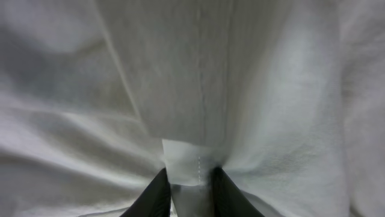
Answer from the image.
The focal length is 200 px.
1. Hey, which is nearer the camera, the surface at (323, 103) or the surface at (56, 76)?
The surface at (56, 76)
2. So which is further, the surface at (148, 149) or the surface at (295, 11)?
The surface at (148, 149)
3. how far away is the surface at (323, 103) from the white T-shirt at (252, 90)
40mm
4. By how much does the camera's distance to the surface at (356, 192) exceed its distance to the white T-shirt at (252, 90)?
48mm
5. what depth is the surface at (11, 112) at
79mm
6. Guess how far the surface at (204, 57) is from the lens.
79mm
